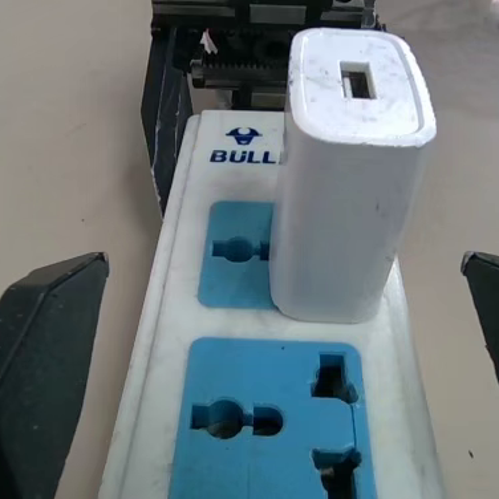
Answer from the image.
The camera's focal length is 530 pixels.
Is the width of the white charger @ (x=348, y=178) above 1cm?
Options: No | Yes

Yes

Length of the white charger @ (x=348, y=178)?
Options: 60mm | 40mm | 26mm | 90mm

60mm

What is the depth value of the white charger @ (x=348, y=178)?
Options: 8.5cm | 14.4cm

8.5cm

